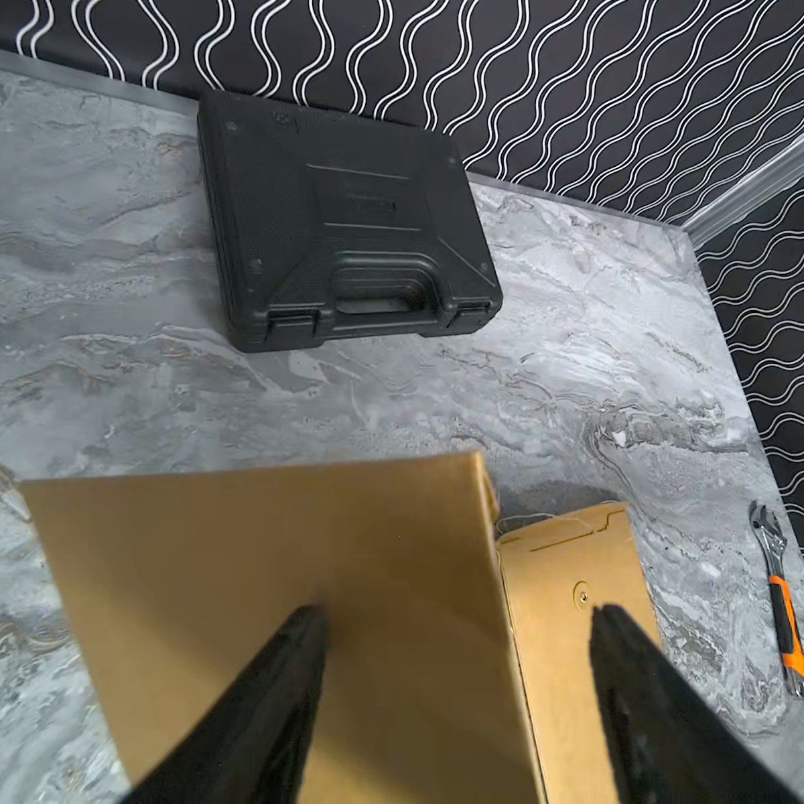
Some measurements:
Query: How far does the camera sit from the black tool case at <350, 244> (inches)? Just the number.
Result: 13.8
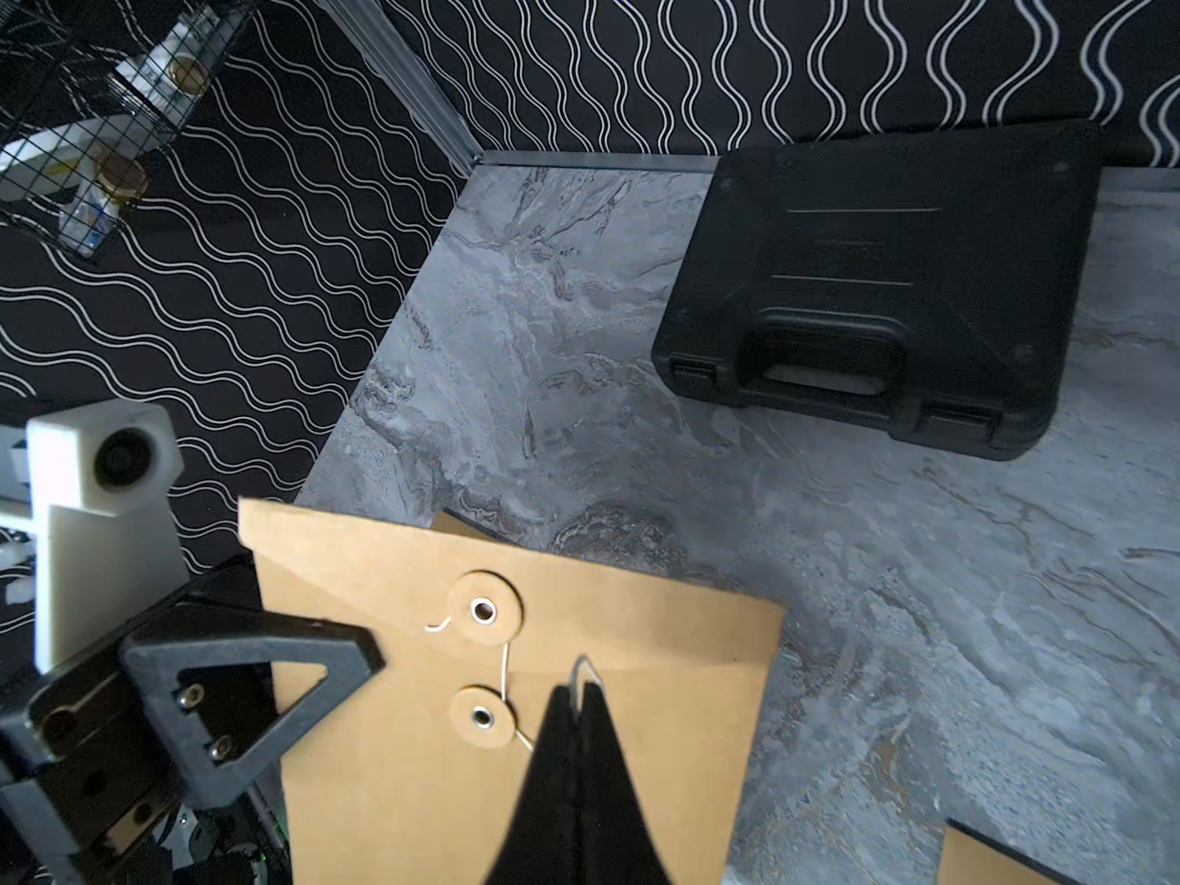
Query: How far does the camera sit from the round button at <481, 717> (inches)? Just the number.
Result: 6.6
